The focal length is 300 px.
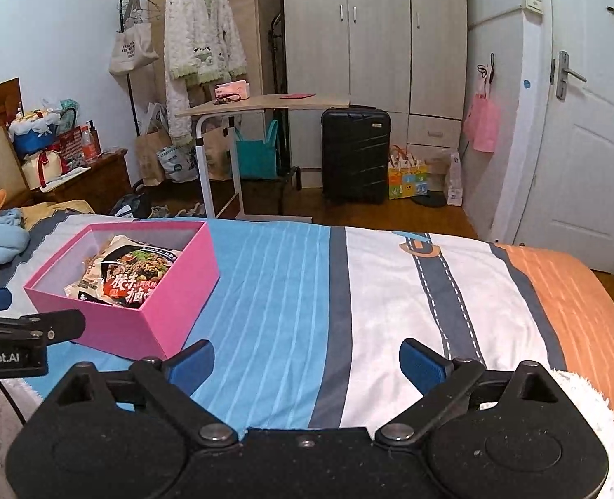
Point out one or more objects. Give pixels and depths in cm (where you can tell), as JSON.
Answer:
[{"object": "white door", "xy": [589, 152]}, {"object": "noodle packet", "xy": [132, 276], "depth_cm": 37.1}, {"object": "pink box", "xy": [173, 301], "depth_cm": 37.3}, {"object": "orange band", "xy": [565, 301]}]

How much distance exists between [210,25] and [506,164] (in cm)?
154.6

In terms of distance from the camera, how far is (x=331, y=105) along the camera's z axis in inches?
34.56

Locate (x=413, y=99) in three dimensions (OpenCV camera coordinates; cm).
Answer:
(60.3, -86.8, 153.7)

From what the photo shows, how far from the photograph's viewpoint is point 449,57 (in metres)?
1.351

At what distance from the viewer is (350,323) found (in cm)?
42.2

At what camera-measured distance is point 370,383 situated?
337 mm

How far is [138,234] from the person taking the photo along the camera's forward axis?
49.0 cm

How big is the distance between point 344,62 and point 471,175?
36.80 inches

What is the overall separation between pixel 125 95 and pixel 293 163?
1.174m

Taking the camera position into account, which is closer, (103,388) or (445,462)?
(445,462)

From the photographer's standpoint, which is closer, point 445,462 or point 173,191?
point 445,462

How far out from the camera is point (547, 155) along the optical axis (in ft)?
3.167

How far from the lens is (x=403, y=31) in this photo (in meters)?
1.310

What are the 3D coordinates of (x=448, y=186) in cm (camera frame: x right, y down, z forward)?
(84.3, -38.8, 167.9)

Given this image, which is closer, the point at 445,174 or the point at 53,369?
the point at 53,369

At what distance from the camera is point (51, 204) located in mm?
865

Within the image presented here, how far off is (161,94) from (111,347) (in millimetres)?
1902
